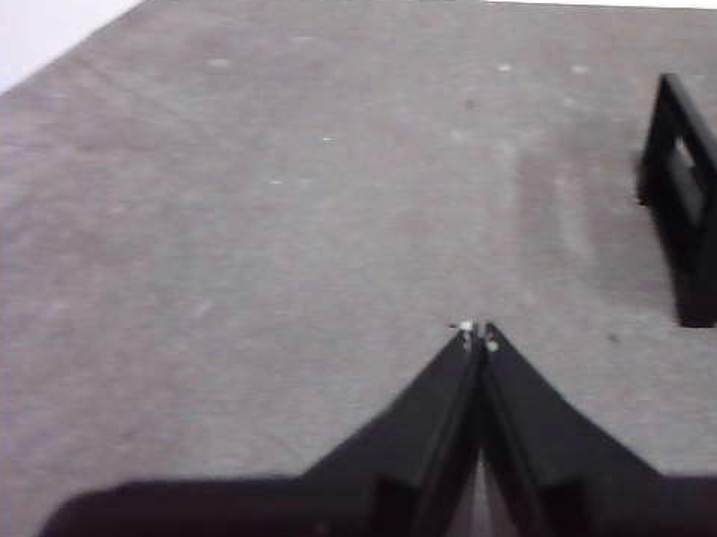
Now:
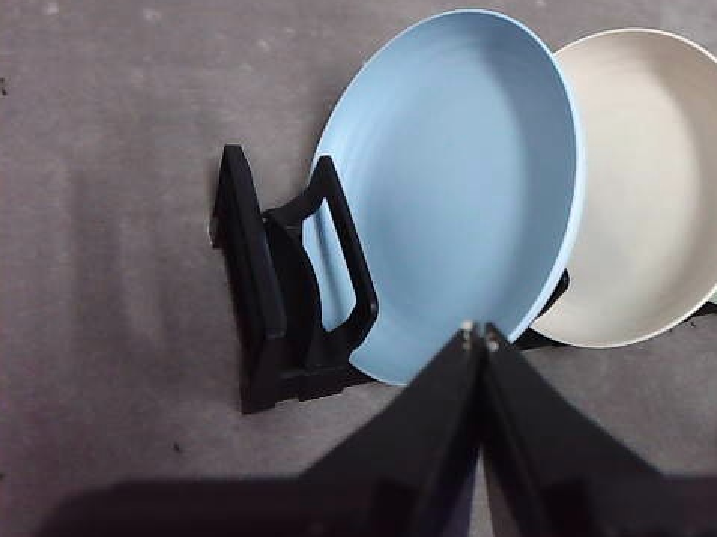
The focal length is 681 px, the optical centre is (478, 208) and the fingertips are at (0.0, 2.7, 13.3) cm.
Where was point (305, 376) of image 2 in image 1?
out of view
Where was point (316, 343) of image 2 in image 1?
out of view
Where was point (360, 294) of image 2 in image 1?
out of view
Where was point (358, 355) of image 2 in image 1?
out of view
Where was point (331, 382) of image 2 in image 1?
out of view
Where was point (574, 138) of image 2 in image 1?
out of view
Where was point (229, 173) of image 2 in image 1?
[669, 95]
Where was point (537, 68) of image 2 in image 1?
out of view
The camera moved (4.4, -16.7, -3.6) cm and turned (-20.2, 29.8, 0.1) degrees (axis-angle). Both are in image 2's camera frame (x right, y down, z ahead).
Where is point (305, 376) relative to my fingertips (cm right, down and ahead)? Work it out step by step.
Same point in image 1: out of view, so can't triangulate
Estimated depth ≈ 35.7 cm
Right of the camera = (x - centre x) · depth / focal length = (305 - 478) · 35.7 / 681 = -9.1 cm
Down from the camera = (y - centre y) · depth / focal length = (376 - 208) · 35.7 / 681 = 8.8 cm
Offset = (right, down, depth) - fingertips = (-9.1, 8.8, 35.7) - (0.0, 2.7, 13.3) = (-9.1, 6.1, 22.4) cm
If I closed now, would that point be between the fingertips? no
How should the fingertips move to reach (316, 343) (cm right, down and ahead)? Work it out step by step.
Same point in image 1: out of view, so can't triangulate
Estimated depth ≈ 36.3 cm
Right of the camera = (x - centre x) · depth / focal length = (316 - 478) · 36.3 / 681 = -8.6 cm
Down from the camera = (y - centre y) · depth / focal length = (343 - 208) · 36.3 / 681 = 7.2 cm
Offset = (right, down, depth) - fingertips = (-8.6, 7.2, 36.3) - (0.0, 2.7, 13.3) = (-8.6, 4.5, 23.0) cm
If I closed now, would that point be between the fingertips? no
